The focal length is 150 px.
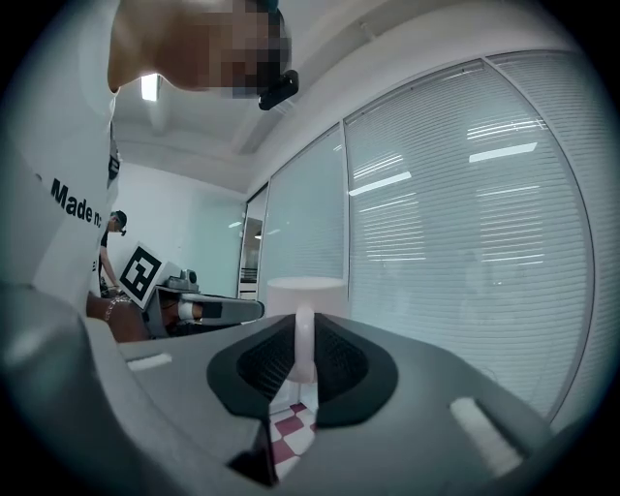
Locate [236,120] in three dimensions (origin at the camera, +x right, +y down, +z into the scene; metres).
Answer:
(-1.388, -2.373, 2.109)

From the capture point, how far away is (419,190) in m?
0.56

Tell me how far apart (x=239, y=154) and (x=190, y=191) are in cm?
137.1

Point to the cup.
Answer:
[305, 298]

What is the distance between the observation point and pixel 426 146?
534 millimetres

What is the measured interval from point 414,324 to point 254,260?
8.592 ft

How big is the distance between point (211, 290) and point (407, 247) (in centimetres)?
289.7

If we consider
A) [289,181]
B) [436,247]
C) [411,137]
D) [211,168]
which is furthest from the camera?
[211,168]

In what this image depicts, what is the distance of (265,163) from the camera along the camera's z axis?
7.335ft

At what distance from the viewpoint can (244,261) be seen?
2628 millimetres

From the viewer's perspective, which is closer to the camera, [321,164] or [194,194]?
[321,164]

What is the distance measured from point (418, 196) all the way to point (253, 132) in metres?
3.16

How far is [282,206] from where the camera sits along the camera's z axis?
153.1cm

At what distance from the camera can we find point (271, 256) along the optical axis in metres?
1.55

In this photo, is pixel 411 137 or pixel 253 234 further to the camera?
pixel 253 234

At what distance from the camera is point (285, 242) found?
1363mm

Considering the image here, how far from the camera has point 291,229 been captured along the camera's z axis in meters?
1.32

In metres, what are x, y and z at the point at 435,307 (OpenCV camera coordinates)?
(0.502, 0.250, 0.451)
